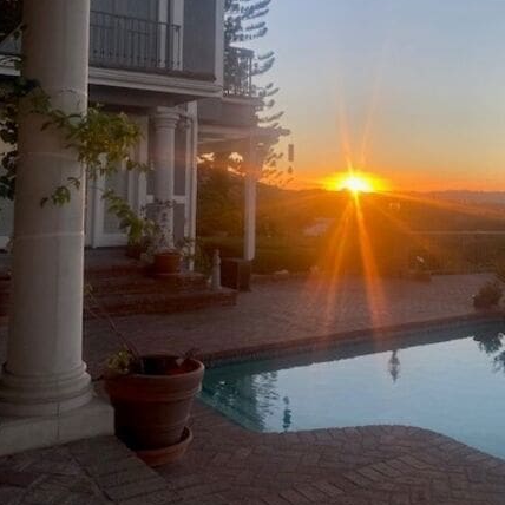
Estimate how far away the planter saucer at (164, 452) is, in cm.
392.4
